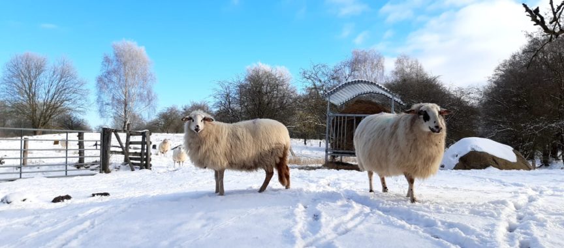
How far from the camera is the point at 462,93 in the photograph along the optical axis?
1046 inches

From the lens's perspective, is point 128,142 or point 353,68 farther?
point 353,68

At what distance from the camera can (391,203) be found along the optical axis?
4.81 m

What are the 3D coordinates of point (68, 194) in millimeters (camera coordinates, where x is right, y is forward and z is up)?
(-5159, 7555, -1694)

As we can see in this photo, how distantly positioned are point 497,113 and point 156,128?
153 feet

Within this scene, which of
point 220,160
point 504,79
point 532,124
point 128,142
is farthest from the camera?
point 504,79

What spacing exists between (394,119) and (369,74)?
37225 mm

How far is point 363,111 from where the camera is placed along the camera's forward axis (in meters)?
13.4

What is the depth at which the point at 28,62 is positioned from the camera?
3297 centimetres

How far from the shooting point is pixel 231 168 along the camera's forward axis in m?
6.31

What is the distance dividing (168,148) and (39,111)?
2224cm

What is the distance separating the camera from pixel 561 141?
18.5 metres

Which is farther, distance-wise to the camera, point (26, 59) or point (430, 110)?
point (26, 59)

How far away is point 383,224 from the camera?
381 centimetres

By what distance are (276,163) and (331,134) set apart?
7.97 metres

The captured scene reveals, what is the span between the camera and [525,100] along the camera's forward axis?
64.3ft

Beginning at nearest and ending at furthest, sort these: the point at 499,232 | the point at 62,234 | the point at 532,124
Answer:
the point at 499,232 → the point at 62,234 → the point at 532,124

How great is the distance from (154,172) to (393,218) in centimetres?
1054

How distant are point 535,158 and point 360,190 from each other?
2063 cm

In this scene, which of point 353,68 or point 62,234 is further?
point 353,68

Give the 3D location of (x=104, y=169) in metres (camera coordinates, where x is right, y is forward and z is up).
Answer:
(-7.25, 12.77, -1.85)

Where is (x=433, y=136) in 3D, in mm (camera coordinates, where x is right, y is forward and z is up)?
(2444, 5062, -195)

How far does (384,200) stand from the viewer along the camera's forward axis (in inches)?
201
